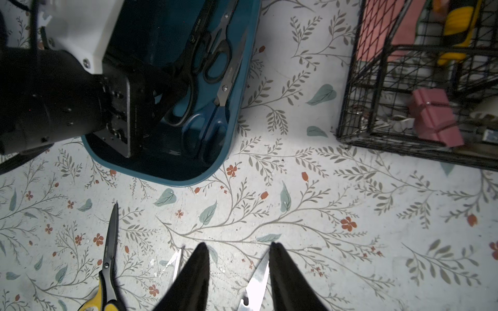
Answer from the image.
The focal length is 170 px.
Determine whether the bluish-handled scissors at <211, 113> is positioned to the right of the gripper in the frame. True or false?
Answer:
False.
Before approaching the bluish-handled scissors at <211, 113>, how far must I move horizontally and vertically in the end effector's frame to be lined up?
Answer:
0.039m to the left, then 0.032m up.
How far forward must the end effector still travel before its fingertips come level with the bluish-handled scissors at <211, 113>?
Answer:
~0.148m.
